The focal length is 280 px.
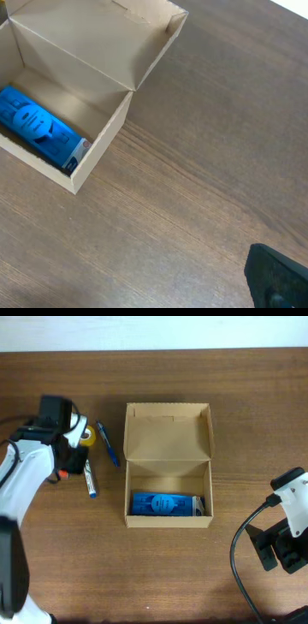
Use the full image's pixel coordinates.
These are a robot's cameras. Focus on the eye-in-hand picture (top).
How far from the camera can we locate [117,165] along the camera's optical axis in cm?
41.3

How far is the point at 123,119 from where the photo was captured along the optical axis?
1.338 feet

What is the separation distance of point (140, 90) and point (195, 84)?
0.319 feet

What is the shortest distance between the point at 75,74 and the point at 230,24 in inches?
13.11

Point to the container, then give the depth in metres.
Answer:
[101,141], 0.337 metres

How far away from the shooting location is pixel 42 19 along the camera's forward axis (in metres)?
0.347

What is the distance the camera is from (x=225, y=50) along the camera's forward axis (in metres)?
0.526

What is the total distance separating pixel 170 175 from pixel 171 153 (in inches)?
1.40

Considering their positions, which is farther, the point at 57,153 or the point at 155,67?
the point at 155,67

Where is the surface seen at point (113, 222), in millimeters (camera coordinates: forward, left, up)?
(388, 58, -96)

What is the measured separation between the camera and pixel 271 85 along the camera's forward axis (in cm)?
52.3

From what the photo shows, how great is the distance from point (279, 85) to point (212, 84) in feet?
0.409

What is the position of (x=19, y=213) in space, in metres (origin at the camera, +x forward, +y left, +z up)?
(0.361, 0.185, -0.082)

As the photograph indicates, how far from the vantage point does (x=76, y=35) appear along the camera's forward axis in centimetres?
35.4

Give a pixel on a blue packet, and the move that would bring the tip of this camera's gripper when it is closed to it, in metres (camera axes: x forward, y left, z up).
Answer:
[32, 128], offset (0.279, 0.157, 0.071)

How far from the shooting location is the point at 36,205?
369 mm

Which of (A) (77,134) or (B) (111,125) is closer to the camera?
(B) (111,125)

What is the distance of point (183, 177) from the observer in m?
0.432

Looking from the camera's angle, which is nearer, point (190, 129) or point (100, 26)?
point (100, 26)
